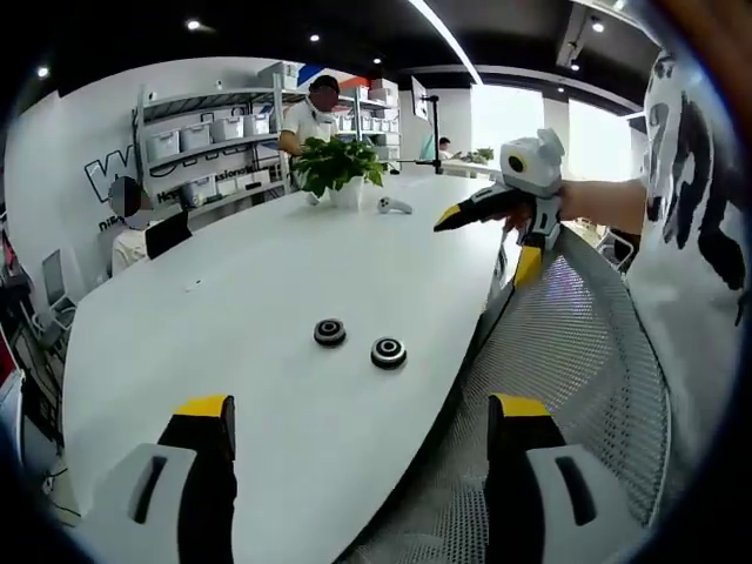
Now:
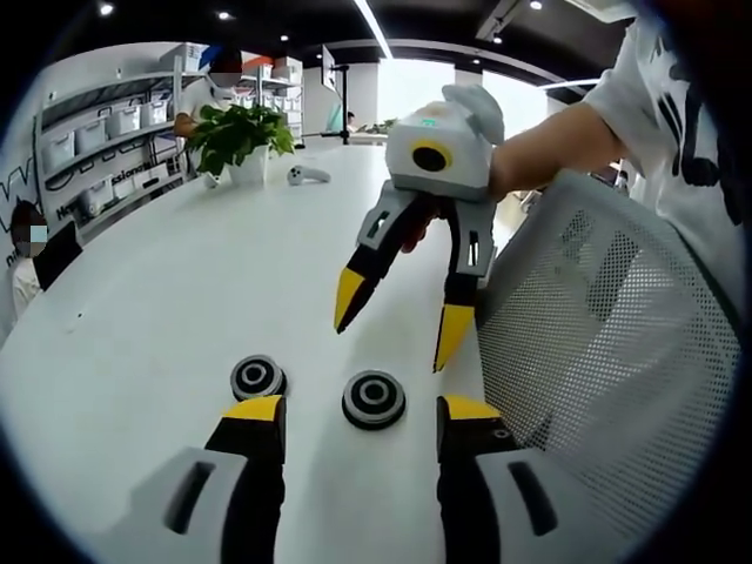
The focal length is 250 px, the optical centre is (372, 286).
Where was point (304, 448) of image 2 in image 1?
[343, 369]
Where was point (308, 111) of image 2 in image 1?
[405, 134]
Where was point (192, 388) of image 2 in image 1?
[288, 332]
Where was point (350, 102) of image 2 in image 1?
[443, 130]
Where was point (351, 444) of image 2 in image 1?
[369, 372]
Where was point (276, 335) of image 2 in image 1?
[347, 313]
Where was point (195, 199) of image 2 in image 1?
[298, 212]
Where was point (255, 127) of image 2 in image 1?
[352, 162]
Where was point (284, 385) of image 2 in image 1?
[344, 336]
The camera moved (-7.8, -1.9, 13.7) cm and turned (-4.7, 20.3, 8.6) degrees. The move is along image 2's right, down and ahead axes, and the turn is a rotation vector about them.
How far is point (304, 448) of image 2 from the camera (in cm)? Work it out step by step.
Match in image 1: (343, 369)
Lens distortion: too large to triangulate
Estimated depth ~ 13.9 cm
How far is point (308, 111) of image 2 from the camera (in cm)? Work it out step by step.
Match in image 1: (405, 134)
Lens distortion: too large to triangulate
Estimated depth ~ 395.7 cm
